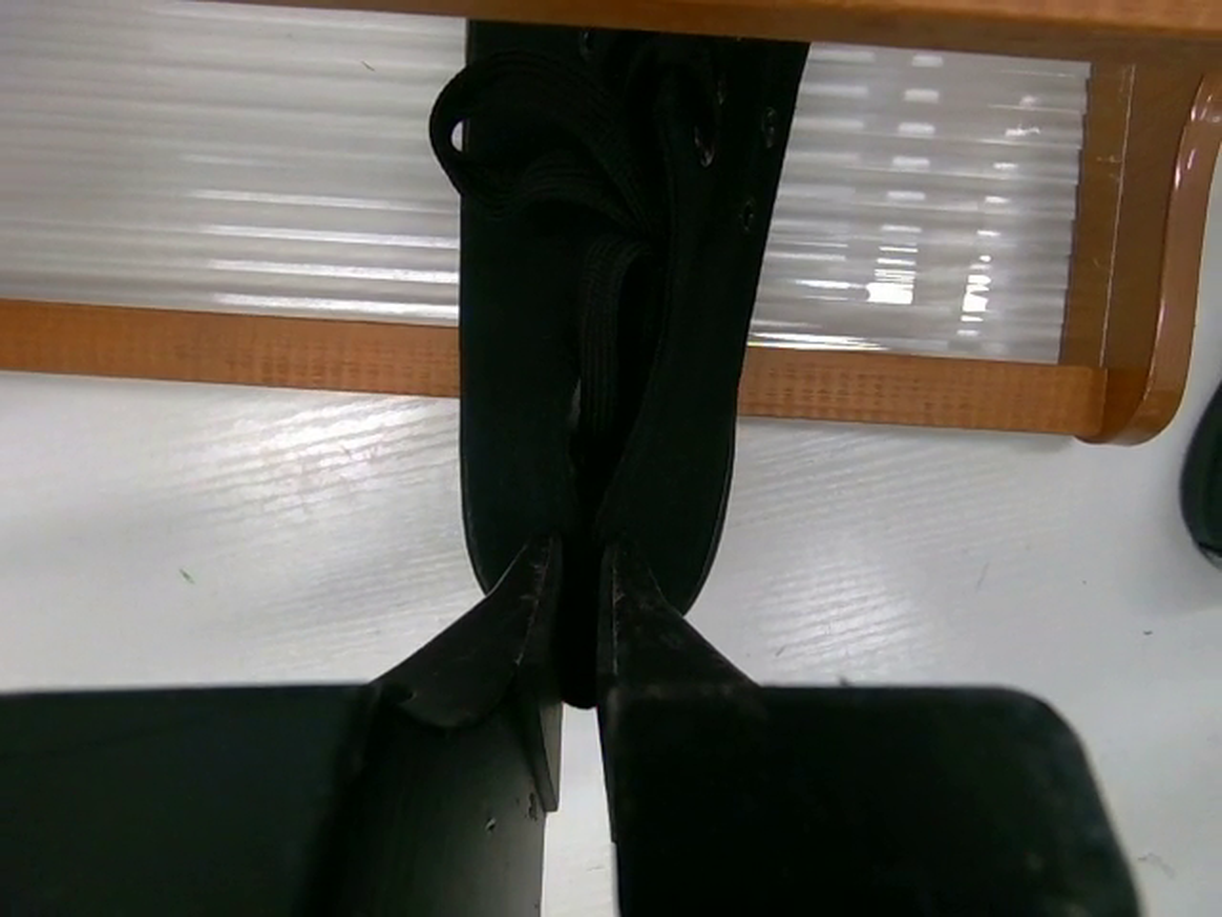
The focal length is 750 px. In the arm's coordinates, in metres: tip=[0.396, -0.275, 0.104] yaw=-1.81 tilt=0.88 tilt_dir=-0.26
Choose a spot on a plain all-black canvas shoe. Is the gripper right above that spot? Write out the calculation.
Plain all-black canvas shoe: at (592, 287)
Where the gripper would land: (591, 517)
Offset right in the picture ≈ 0.001 m
Offset up in the picture ≈ 0.051 m
Picture right, in the arm's axes = (cos(yaw), sin(yaw)) = (cos(-1.81), sin(-1.81)) = (-0.237, -0.972)
Picture up, in the arm's axes = (-sin(yaw), cos(yaw)) = (0.972, -0.237)
Move = offset right × picture right + offset up × picture up = 0.001 × (-0.237, -0.972) + 0.051 × (0.972, -0.237) = (0.049, -0.013) m
Goal = tip + move = (0.396, -0.275) + (0.049, -0.013) = (0.445, -0.288) m
Length of the move = √(0.049² + (-0.013)²) = 0.051 m
Lined up (within 0.02 m)? 0.051 ≥ 0.02, so no
